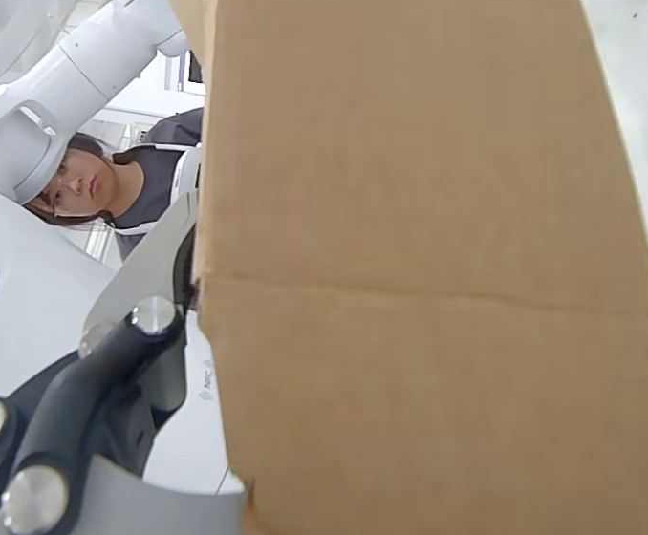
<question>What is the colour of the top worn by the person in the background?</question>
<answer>Dark grey</answer>
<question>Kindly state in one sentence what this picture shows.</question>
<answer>The picture shows a close view of a cardboard object beside a robotic gripper, with white machinery and a person in the background.</answer>
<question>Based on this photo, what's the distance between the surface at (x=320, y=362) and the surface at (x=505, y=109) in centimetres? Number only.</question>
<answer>5.4</answer>
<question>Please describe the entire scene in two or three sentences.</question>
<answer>A brown cardboard surface fills most of the right side of the view, with a faint horizontal crease running across it. At the left are dark and grey gripper parts with round metallic pins, along with white robotic equipment. Behind them, a person with dark hair and a dark top appears sideways in a bright room.</answer>
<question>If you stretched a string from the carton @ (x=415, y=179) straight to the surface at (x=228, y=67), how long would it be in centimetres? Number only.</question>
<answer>3.7</answer>
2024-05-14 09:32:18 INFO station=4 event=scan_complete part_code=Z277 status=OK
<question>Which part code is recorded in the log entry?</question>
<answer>Z277</answer>
